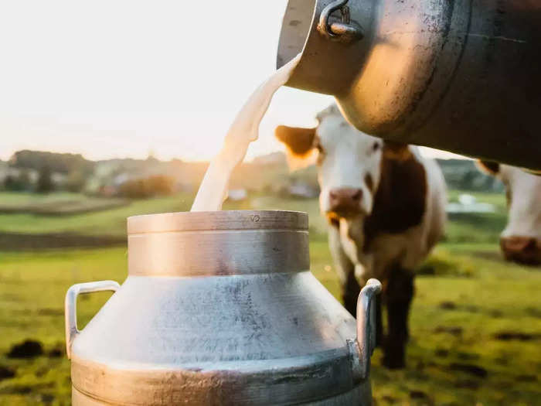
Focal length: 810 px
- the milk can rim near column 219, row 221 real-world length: 22 cm.
